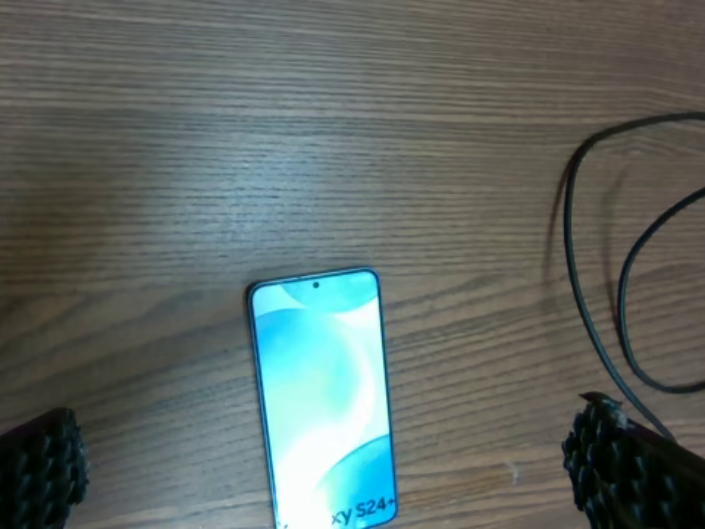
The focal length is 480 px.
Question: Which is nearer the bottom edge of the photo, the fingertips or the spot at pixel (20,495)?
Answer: The spot at pixel (20,495) is closer to the bottom edge than the fingertips.

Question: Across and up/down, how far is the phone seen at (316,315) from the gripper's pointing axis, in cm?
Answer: You'd move 0.3cm right and 6.8cm down.

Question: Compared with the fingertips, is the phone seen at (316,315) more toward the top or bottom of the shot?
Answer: The phone seen at (316,315) is nearer the top of the shot than the fingertips.

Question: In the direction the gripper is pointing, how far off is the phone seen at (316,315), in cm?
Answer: Around 15.4cm to go.

